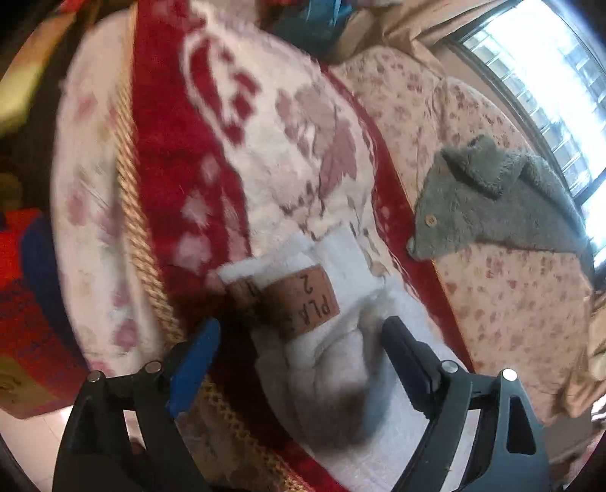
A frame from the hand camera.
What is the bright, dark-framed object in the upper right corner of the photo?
It is a window.
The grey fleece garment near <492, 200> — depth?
39.8 cm.
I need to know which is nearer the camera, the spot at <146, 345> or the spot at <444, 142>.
The spot at <146, 345>.
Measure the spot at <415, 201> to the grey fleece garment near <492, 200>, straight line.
20.5 cm.
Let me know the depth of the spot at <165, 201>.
12.0 cm.
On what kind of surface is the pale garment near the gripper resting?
Floral-patterned fabric
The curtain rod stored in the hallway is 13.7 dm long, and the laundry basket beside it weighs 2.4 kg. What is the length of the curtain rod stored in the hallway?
The curtain rod is 13.7 dm long.
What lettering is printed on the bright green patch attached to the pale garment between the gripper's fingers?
The patch is brown rather than bright green, and the lettering visible on it includes "PLA".
